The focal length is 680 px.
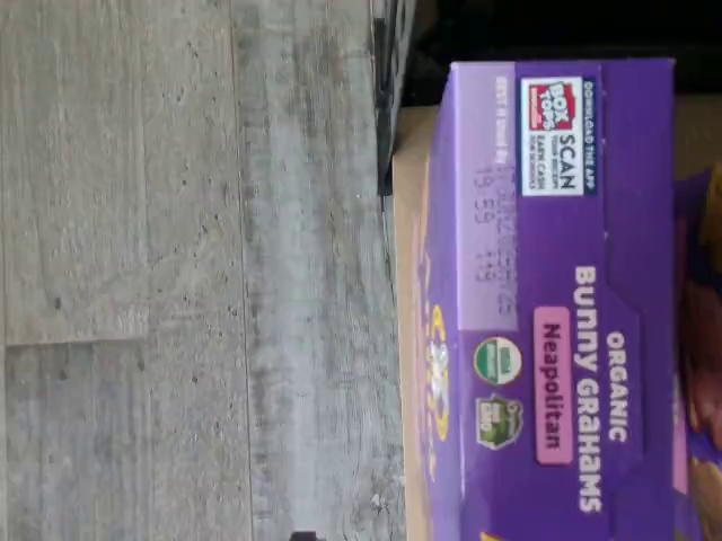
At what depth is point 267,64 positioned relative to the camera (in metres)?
0.423

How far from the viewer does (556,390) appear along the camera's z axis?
0.456 ft

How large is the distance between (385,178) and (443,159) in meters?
0.231

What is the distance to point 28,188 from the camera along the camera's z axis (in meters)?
0.413

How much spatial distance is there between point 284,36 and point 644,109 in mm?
324

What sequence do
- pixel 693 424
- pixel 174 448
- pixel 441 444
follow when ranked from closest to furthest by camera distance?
pixel 441 444
pixel 693 424
pixel 174 448

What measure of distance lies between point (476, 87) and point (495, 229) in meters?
0.030

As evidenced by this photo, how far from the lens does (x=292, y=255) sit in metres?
0.415

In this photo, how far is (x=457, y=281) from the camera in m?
0.143

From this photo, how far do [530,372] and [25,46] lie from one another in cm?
40.5

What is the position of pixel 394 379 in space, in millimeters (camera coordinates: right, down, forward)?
(14, 59, 413)

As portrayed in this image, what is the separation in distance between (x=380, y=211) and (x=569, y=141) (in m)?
0.280

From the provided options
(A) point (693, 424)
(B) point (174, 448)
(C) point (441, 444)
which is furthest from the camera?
(B) point (174, 448)

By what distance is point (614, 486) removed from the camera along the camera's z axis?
13.8 cm

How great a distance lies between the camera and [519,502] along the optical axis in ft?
0.453

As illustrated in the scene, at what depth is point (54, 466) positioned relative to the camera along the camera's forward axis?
402 mm

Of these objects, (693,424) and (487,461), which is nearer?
(487,461)

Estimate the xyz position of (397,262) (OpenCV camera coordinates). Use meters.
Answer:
(0.014, -0.011, 0.344)

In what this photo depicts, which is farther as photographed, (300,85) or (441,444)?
(300,85)

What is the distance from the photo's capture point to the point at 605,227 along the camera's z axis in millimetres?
141

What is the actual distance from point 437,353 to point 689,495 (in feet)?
0.458

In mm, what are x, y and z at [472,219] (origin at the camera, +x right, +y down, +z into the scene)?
(21, -13, 142)
